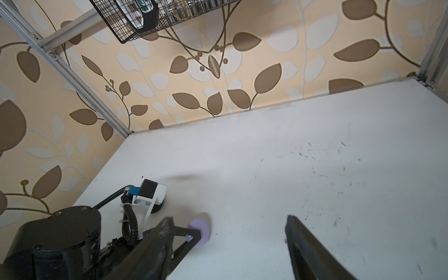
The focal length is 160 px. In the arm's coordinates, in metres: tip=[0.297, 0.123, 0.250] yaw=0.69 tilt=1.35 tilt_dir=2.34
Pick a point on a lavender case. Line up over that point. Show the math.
Lavender case: pixel (205, 227)
Going straight down, the gripper lands: below the picture
Offset right in the picture: about -0.130 m
Offset up in the picture: about 0.100 m
Picture right, in the arm's axes = (cos(yaw), sin(yaw)) = (cos(0.69), sin(0.69)) = (0.771, 0.637)
Picture up, in the arm's axes = (-sin(yaw), cos(yaw)) = (-0.637, 0.771)
Move = offset right * picture right + offset up * picture up = -0.130 * (0.771, 0.637) + 0.100 * (-0.637, 0.771) = (-0.164, -0.006) m
Target = tip + move = (0.297, 0.123) + (-0.164, -0.006) = (0.133, 0.117) m
Distance to move = sqrt((-0.164)^2 + (-0.006)^2) = 0.164 m
Lined up before moving (within 0.02 m)? 0.164 >= 0.02, so no
